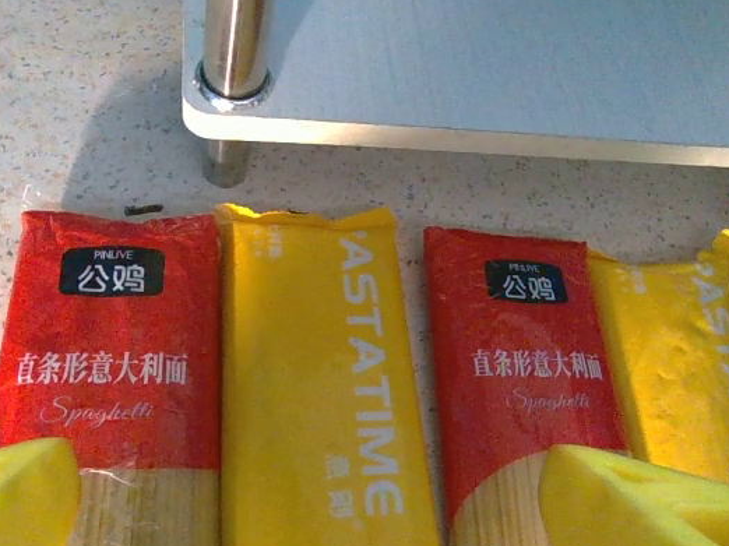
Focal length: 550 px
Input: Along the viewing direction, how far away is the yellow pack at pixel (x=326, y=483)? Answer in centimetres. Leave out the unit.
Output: 20.2
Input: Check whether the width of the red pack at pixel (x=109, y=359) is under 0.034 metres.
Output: No.
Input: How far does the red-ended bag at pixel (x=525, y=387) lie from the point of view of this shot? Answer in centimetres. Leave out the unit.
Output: 22.9
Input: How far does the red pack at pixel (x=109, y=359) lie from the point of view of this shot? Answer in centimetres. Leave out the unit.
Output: 20.1
